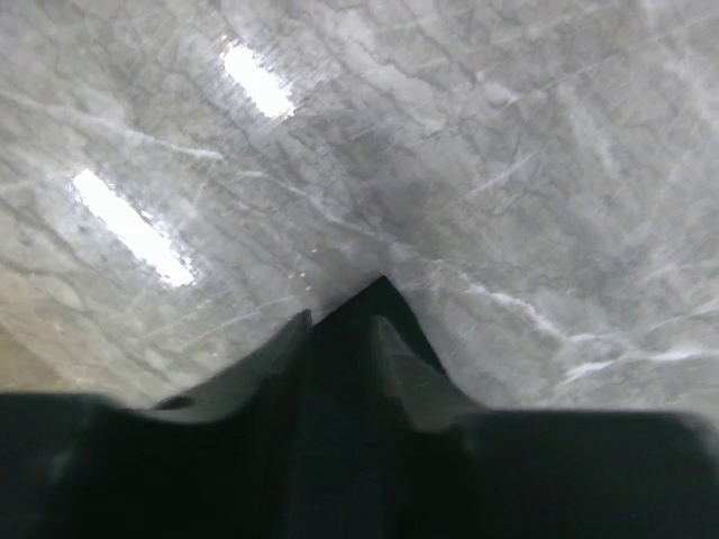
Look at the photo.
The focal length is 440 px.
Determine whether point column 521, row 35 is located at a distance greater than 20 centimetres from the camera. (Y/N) N
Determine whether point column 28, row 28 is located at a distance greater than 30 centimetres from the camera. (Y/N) N
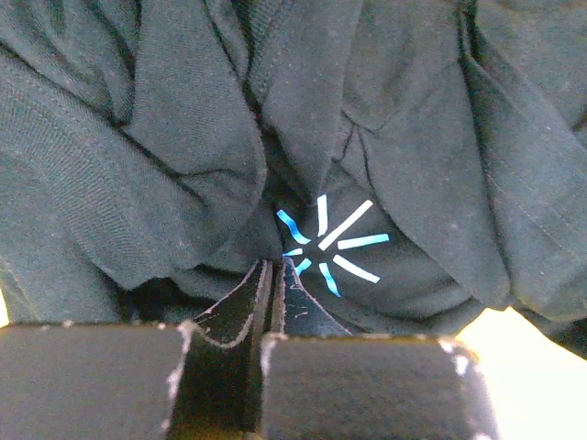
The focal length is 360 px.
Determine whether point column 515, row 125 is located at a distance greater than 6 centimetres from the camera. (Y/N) Y
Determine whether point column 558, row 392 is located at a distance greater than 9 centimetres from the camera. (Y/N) Y
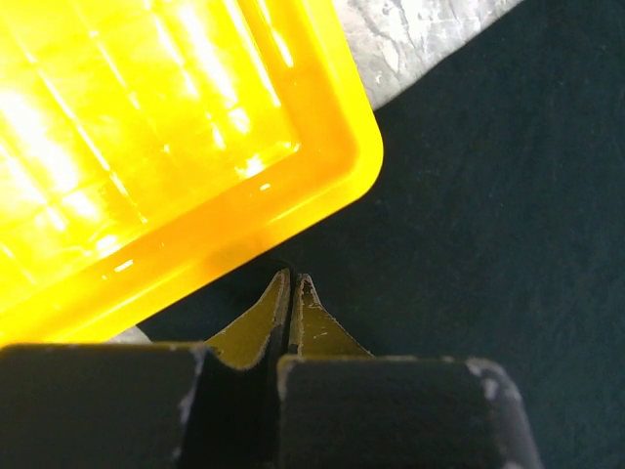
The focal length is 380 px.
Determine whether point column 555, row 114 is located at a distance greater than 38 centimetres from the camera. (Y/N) N
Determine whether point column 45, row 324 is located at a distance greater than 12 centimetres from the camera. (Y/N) Y
